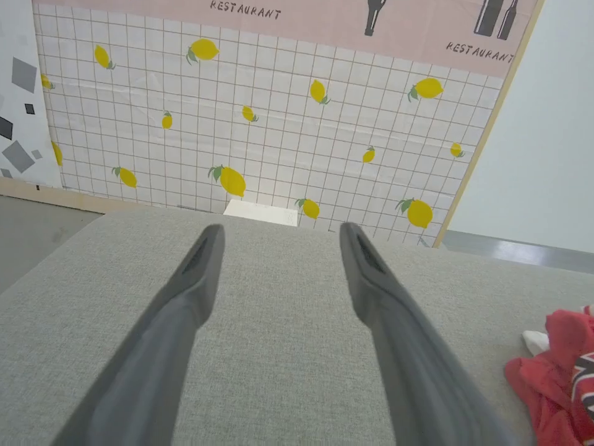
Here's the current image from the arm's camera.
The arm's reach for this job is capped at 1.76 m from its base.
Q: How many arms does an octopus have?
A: An octopus has eight arms.
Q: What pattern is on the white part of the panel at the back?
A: It has a grid of thin dark lines with yellow lemons scattered over it.
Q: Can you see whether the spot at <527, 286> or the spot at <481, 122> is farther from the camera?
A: the spot at <481, 122>
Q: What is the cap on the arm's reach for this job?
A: The arm's reach is capped at 1.76 m from its base.
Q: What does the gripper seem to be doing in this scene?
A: It seems to be reaching out over a mostly clear grey surface, without holding anything.
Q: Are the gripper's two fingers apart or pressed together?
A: The two fingers are apart.
